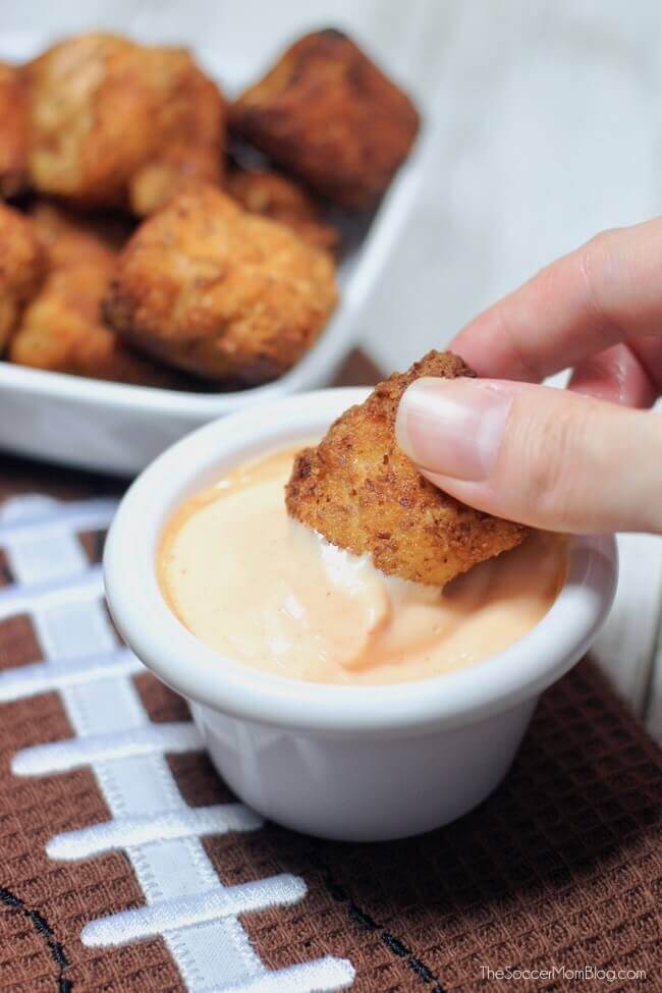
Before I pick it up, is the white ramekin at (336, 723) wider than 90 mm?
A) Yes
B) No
B
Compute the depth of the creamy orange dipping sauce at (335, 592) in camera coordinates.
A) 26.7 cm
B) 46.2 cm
A
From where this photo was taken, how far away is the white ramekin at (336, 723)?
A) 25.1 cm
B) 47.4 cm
A
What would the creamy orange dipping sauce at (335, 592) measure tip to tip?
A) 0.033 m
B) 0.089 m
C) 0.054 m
C
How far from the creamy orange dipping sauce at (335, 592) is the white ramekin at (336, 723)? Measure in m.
0.023 m.
